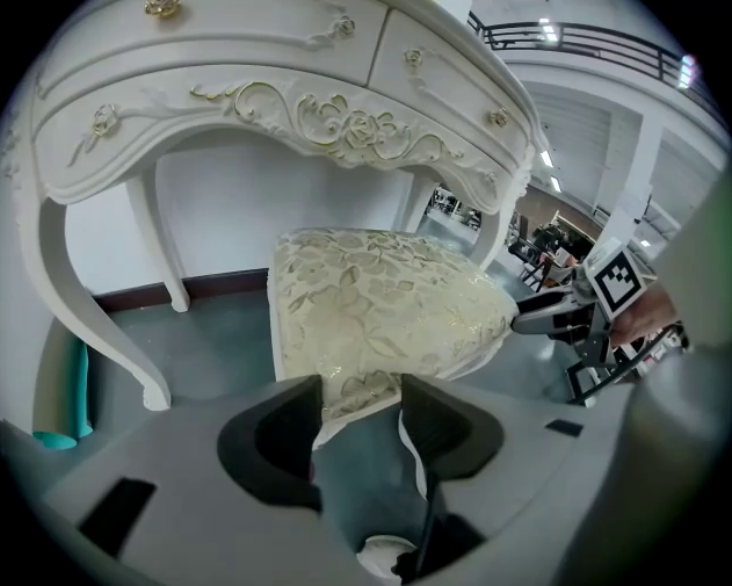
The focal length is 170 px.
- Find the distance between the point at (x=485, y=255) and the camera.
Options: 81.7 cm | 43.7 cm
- 43.7 cm
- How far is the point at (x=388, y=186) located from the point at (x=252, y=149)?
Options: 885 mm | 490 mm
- 490 mm
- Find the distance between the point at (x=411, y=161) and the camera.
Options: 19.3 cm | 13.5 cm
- 19.3 cm
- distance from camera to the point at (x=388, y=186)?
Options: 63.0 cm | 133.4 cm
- 63.0 cm
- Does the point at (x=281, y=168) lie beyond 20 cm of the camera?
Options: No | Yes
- Yes
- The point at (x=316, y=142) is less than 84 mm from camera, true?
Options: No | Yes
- No
